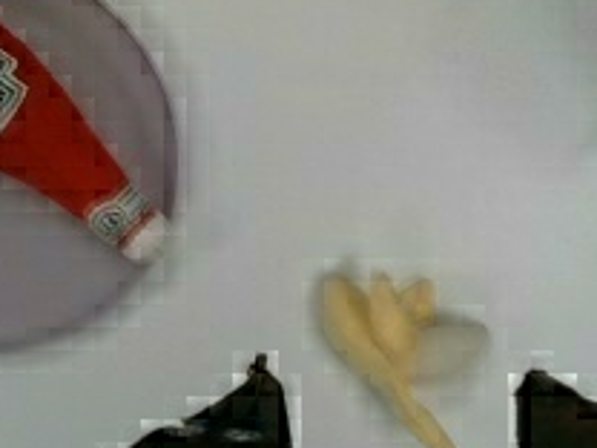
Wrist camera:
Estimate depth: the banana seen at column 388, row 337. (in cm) 57
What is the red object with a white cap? It is a ketchup bottle.
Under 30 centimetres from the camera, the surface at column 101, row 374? No.
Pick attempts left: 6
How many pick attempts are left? There are 6 pick attempts left.
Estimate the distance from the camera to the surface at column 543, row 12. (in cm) 59
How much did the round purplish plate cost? The photo can't show how much the plate cost.
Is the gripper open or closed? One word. Open
